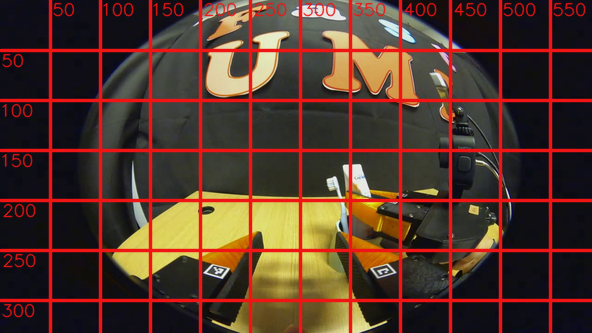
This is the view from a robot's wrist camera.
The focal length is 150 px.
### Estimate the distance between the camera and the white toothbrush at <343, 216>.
about 8.6 in

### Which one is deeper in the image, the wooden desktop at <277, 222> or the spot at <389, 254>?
the wooden desktop at <277, 222>

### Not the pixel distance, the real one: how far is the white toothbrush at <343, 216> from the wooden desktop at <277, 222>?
about 8.0 in

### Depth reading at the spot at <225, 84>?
about 14.4 in

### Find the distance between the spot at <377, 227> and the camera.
about 5.4 in

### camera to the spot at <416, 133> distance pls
about 17.0 in

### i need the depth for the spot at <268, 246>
about 10.5 in

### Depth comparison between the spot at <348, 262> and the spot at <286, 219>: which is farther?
the spot at <286, 219>

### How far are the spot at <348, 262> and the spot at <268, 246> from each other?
about 8.8 in

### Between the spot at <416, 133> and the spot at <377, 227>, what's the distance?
about 21.6 in

